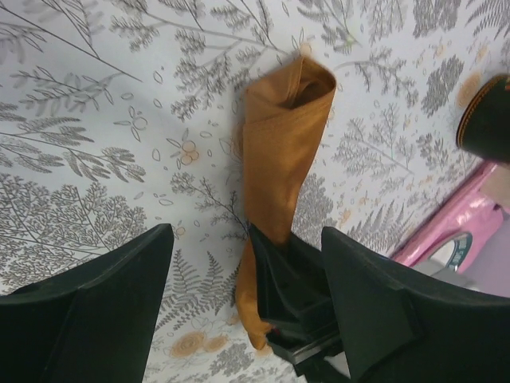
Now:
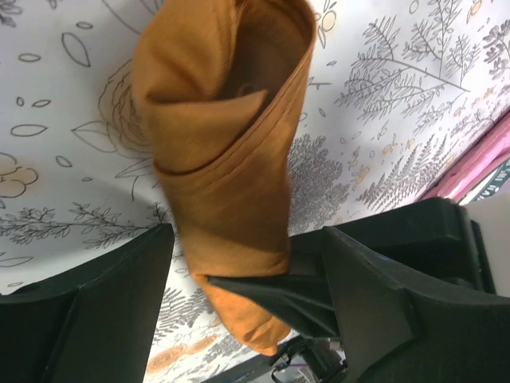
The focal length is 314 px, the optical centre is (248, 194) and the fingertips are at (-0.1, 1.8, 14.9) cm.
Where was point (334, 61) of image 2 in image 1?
[332, 134]
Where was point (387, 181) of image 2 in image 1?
[363, 229]
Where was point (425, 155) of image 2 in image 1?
[389, 215]
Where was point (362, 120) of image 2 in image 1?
[346, 173]
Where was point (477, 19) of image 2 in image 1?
[410, 129]
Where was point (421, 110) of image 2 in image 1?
[383, 178]
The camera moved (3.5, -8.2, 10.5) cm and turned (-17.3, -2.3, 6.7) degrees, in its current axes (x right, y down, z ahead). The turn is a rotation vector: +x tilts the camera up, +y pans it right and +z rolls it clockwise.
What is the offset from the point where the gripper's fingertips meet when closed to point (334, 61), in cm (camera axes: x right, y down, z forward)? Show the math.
In image 1: (332, 134)
Lens distortion: small
With the camera's turn undone = (332, 134) rotated by (17.3, 2.3, -6.7) degrees = (342, 13)
Parallax in y = 13 - 61 = -48 px
Pixels from centre = 13 - 194 = -181 px
Depth = (focal length * move down - pixels from centre * move ahead) / parallax = (314 * (-8.2) - (-181) * 10.5) / (-48) = (-2574.8 - (-1900.5)) / (-48) = -674.3 / (-48) = 14.0 cm
Right of the camera = (x - centre x) * depth / focal length = (334 - 248) * 14.0 / 314 = 3.8 cm
Down from the camera = (y - centre y) * depth / focal length = (61 - 194) * 14.0 / 314 = -5.9 cm
Offset = (right, down, depth) - fingertips = (3.8, -5.9, 14.0) - (-0.1, 1.8, 14.9) = (3.9, -7.7, -0.9) cm
Between the fingers? no
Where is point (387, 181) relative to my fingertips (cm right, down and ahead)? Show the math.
In image 1: (363, 229)
Lens distortion: small
With the camera's turn undone = (363, 229) rotated by (17.3, 2.3, -6.7) degrees = (378, 118)
Parallax in y = 118 - 181 = -63 px
Pixels from centre = 118 - 194 = -76 px
Depth = (focal length * move down - pixels from centre * move ahead) / parallax = (314 * (-8.2) - (-76) * 10.5) / (-63) = (-2574.8 - (-798)) / (-63) = -1776.8 / (-63) = 28.2 cm
Right of the camera = (x - centre x) * depth / focal length = (387 - 248) * 28.2 / 314 = 12.5 cm
Down from the camera = (y - centre y) * depth / focal length = (181 - 194) * 28.2 / 314 = -1.2 cm
Offset = (right, down, depth) - fingertips = (12.5, -1.2, 28.2) - (-0.1, 1.8, 14.9) = (12.6, -3.0, 13.3) cm
Between the fingers? no
